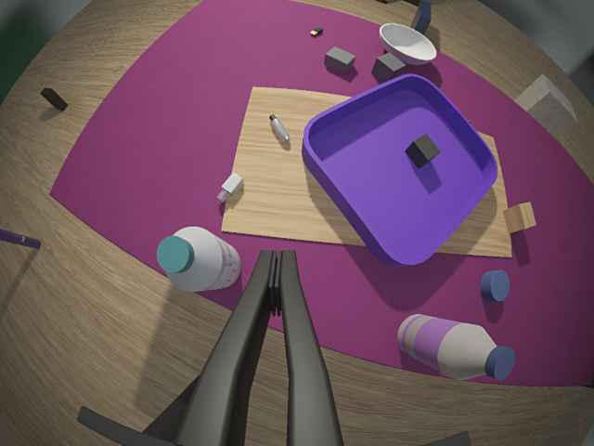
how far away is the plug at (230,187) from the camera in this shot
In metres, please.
0.323 metres
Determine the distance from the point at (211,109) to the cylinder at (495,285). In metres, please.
0.554 metres
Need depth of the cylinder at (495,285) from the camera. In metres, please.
0.294 metres
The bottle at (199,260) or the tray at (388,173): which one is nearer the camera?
The bottle
